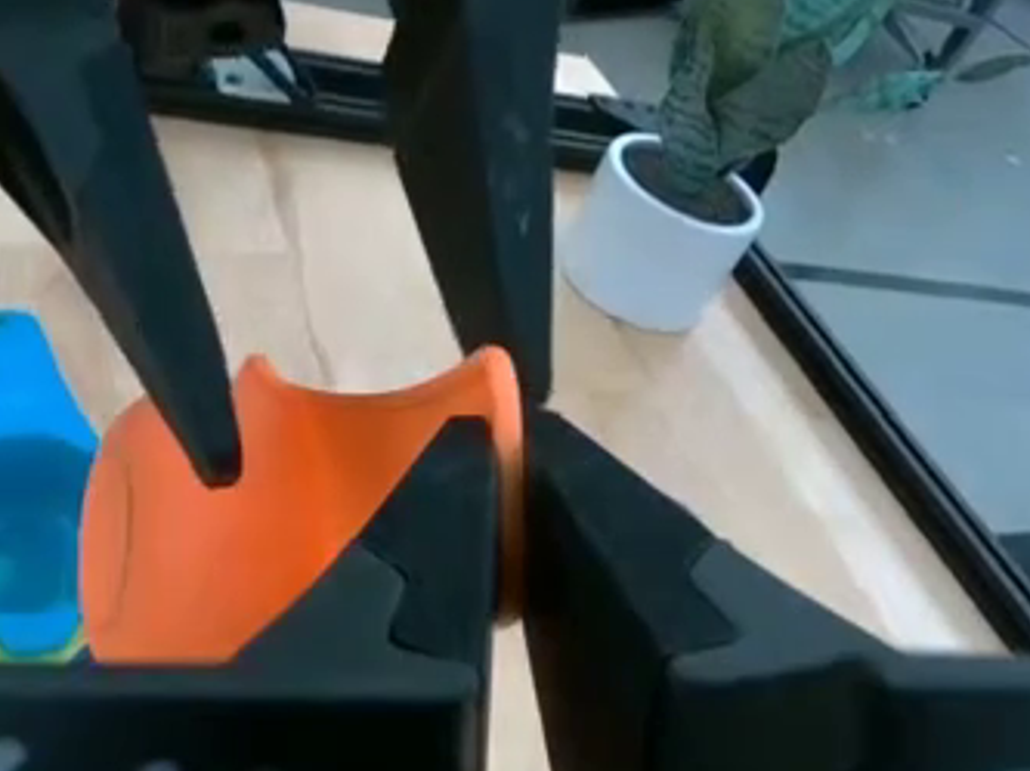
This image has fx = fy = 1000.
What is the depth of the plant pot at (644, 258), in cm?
53.2
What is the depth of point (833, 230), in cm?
262.2
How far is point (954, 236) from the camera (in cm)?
283.6
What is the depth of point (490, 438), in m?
0.10
